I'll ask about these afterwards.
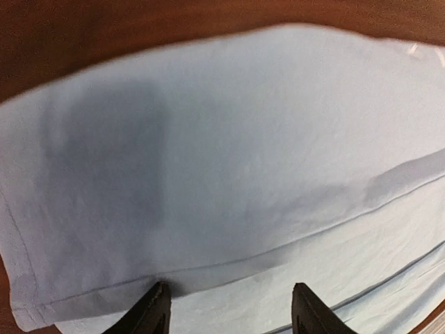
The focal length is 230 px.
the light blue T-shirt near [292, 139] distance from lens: 0.100 meters
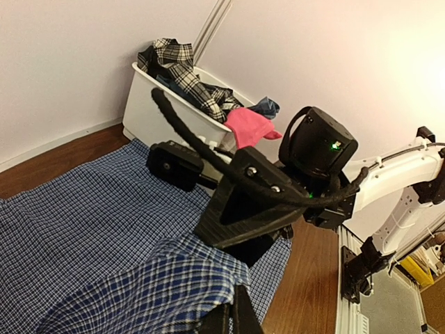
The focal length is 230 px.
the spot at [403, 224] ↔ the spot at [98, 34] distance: 0.719 meters
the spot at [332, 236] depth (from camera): 0.667 meters
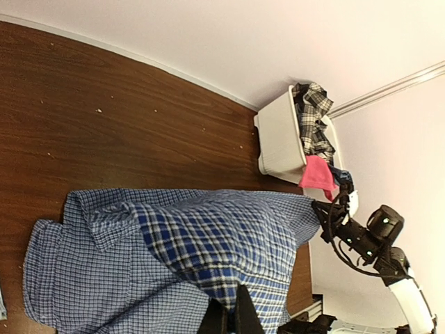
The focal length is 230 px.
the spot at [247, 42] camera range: 0.543 meters
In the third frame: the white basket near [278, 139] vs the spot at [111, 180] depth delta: 0.252 meters
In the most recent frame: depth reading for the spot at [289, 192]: 0.811 meters
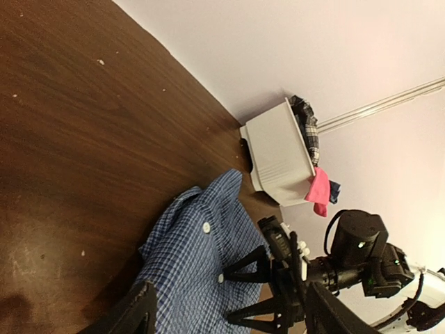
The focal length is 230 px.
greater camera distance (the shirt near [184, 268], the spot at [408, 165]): the spot at [408, 165]
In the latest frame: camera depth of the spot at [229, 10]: 0.413 meters
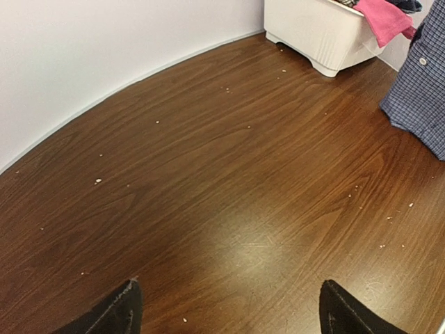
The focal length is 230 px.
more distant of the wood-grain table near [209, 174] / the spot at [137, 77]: the spot at [137, 77]
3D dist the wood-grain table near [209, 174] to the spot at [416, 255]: 0.347 meters
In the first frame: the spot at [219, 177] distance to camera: 0.098 meters
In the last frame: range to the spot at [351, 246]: 0.279 meters
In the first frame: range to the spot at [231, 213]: 0.102 meters
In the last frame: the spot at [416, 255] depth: 0.265 meters
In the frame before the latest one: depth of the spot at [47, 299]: 0.120 meters
